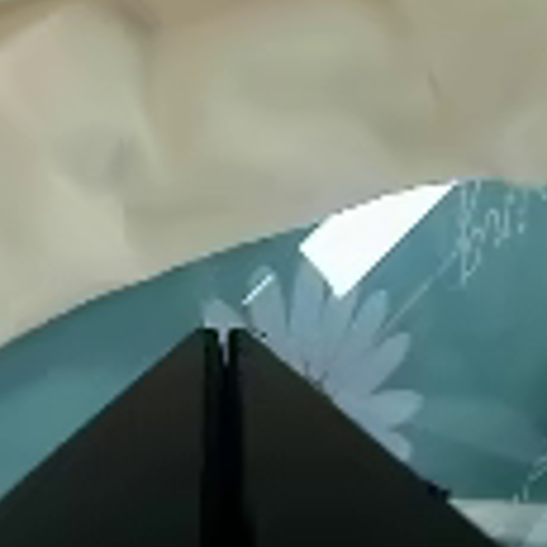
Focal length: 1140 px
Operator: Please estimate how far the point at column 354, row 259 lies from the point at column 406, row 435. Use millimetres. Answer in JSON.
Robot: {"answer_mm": 73}
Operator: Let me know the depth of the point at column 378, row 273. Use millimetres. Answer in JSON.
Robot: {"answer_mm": 408}
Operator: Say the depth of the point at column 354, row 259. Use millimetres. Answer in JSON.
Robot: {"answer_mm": 399}
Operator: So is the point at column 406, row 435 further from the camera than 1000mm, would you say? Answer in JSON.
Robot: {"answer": false}
